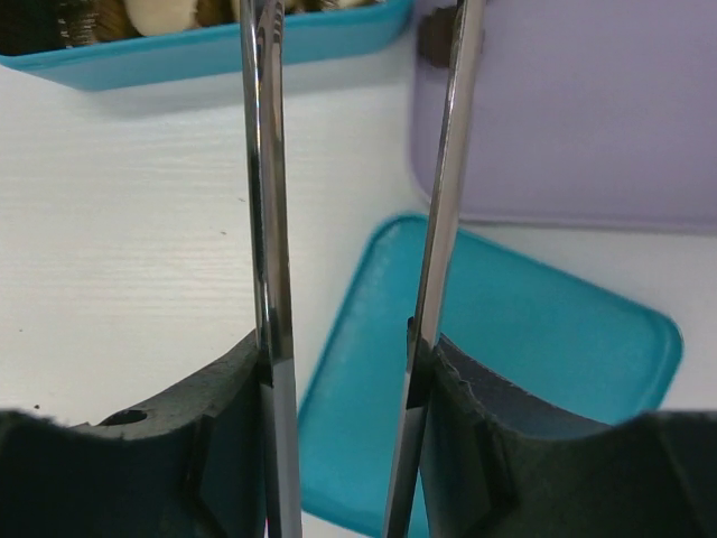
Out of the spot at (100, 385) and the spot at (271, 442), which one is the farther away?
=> The spot at (100, 385) sits farther back.
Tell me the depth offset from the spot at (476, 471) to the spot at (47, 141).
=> Roughly 190 millimetres farther from the camera.
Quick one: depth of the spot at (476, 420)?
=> Looks like 71 millimetres.
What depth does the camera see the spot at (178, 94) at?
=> About 247 millimetres.
